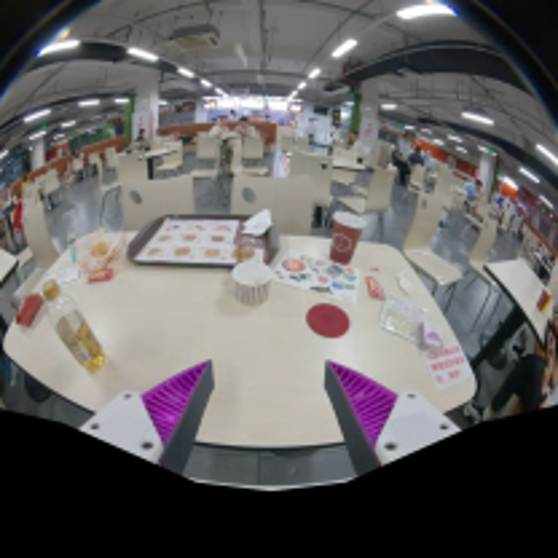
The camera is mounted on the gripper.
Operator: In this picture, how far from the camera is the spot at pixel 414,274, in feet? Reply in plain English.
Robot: The z-distance from the camera to the spot at pixel 414,274 is 2.1 feet.
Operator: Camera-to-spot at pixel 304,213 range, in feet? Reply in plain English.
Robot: The picture puts the spot at pixel 304,213 at a depth of 3.3 feet.
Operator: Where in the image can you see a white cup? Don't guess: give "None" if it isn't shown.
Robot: 250,283
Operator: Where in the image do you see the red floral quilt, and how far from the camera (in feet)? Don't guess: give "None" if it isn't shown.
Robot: None
